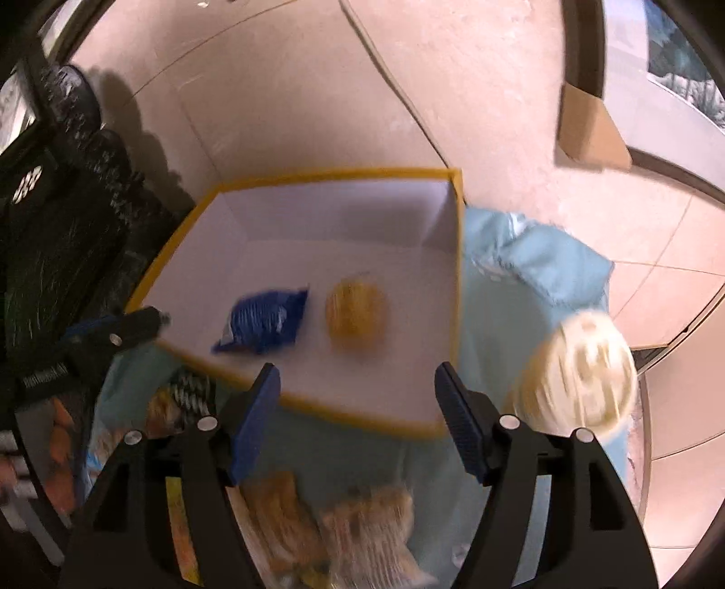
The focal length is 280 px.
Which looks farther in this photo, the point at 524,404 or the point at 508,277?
the point at 508,277

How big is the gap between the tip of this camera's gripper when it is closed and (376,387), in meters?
0.137

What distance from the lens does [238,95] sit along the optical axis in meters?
0.257

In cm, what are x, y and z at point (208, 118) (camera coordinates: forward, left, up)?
(28.6, 21.2, 24.8)

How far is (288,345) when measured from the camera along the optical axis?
0.295 meters

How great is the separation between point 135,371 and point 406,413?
41.1cm

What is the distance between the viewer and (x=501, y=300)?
0.282 metres

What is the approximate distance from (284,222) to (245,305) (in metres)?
0.143

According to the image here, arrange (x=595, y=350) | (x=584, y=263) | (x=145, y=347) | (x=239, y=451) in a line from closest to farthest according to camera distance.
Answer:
(x=239, y=451) < (x=595, y=350) < (x=584, y=263) < (x=145, y=347)

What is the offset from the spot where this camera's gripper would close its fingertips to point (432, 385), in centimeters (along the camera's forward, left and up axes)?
(11.8, -6.6, -4.6)

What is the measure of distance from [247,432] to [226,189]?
0.367 metres

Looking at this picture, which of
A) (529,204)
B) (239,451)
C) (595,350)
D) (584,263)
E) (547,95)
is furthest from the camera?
(529,204)

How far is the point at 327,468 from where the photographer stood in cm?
21.9

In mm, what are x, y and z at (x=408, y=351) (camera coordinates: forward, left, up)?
(272, -48, -54)

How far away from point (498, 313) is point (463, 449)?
23.3 cm

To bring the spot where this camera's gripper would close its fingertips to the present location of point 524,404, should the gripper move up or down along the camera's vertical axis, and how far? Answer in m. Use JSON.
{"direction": "down", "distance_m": 0.024}

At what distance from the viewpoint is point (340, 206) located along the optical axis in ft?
1.052

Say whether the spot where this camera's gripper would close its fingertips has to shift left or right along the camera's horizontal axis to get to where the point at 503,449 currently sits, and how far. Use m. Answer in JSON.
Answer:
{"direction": "right", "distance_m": 0.040}

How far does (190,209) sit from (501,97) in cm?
44.5

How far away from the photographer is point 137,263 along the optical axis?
1.250 feet

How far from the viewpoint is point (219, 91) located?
9.85 inches

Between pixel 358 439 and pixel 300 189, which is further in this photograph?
pixel 300 189

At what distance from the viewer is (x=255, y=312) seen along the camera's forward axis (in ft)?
0.926

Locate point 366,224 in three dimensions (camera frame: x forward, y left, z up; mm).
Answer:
(335, -7, 89)

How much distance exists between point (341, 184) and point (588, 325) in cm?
26.9

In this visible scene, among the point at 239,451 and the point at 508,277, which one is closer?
the point at 239,451

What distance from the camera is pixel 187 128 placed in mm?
298
